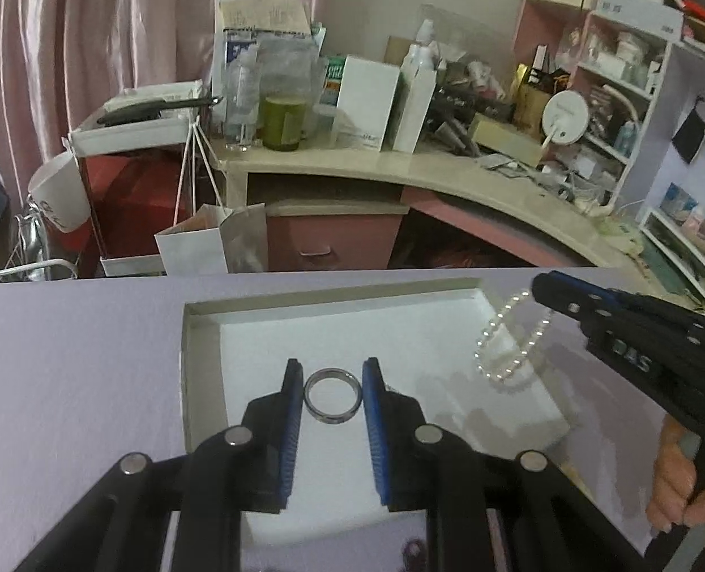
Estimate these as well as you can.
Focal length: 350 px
I'd like the distance from the camera to the point at (500, 370). Answer in centimeters.
=> approximately 29.6 centimetres
I'd like the distance from the camera to the point at (588, 401). Answer in centimeters.
=> approximately 28.5 centimetres
I'd like the distance from the camera to the point at (321, 315). Answer in centimeters.
=> approximately 30.5 centimetres
I'd like the distance from the camera to the point at (268, 197). Answer in centimeters.
=> approximately 62.5 centimetres
I'd like the distance from the camera to the point at (215, 395). Answer in centimeters.
=> approximately 22.8 centimetres
